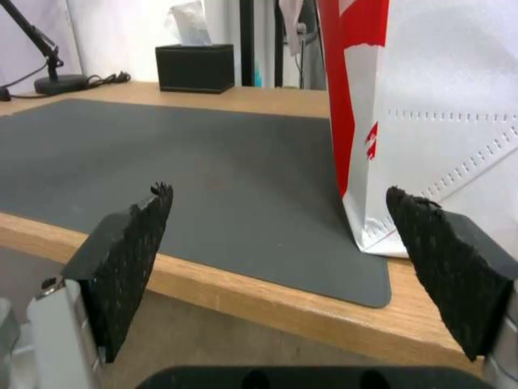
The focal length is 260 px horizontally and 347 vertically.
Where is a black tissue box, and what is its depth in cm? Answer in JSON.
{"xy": [202, 69], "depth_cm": 74.8}
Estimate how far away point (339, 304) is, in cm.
20.1
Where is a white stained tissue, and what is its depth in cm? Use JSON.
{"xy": [188, 17], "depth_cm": 72.5}
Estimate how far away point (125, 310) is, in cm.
8.7
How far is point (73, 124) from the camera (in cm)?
55.6
